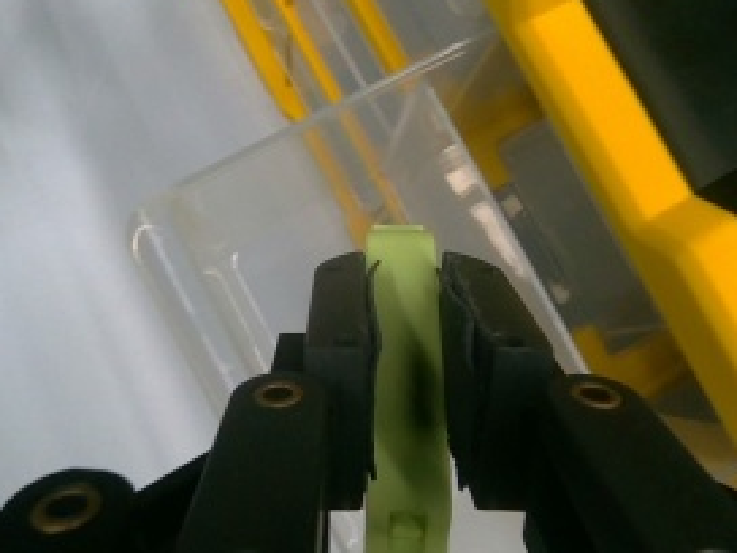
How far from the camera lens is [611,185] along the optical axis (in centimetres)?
13.2

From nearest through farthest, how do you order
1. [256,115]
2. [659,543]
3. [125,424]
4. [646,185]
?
[659,543] < [646,185] < [125,424] < [256,115]

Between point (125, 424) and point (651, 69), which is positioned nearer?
point (651, 69)

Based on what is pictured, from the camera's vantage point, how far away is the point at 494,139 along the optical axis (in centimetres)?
23.8

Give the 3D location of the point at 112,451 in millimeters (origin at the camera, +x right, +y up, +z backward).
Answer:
(-176, -120, -395)

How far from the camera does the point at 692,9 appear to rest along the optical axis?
13.7 cm

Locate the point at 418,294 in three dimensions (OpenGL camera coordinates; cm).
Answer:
(1.0, -0.3, -11.4)

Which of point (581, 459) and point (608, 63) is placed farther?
point (608, 63)

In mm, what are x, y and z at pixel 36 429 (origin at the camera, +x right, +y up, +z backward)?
(-226, -104, -391)

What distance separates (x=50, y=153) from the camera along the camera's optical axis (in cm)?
41.4

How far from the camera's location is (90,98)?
42.3cm

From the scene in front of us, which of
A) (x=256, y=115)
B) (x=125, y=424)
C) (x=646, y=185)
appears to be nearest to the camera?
(x=646, y=185)

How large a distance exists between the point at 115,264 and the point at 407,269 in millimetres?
349

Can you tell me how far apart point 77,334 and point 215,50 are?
23.0 cm

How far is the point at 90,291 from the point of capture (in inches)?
15.99

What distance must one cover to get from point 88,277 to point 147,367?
0.248 ft

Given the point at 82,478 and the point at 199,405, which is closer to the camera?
the point at 82,478

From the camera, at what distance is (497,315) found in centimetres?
8.9

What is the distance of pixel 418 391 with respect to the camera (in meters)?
0.105

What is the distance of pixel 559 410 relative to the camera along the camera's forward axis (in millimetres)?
72

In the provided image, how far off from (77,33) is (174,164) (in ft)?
0.397

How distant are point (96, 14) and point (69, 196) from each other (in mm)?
138

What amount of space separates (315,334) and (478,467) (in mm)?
30
